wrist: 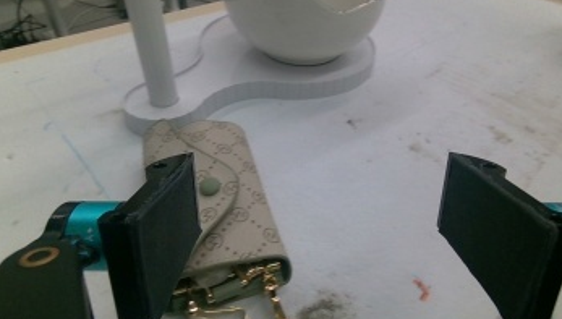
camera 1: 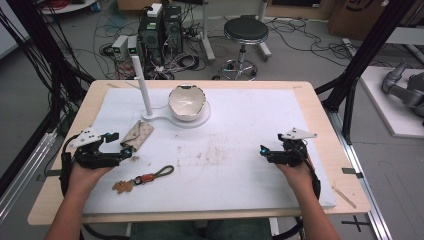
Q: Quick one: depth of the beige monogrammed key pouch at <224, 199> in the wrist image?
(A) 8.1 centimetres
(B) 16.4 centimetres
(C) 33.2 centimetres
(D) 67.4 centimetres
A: B
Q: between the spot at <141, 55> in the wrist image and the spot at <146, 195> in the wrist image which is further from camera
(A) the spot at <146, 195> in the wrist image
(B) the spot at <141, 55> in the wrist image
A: B
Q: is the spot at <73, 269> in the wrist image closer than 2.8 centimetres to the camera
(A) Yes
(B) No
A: B
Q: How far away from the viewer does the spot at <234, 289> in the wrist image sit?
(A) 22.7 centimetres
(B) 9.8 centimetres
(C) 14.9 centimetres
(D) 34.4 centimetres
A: C
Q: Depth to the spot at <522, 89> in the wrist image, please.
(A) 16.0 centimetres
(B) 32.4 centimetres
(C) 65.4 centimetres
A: B
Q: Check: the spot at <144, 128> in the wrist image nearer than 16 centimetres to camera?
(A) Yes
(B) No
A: B
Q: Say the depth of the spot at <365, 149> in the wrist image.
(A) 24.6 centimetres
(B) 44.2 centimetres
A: A
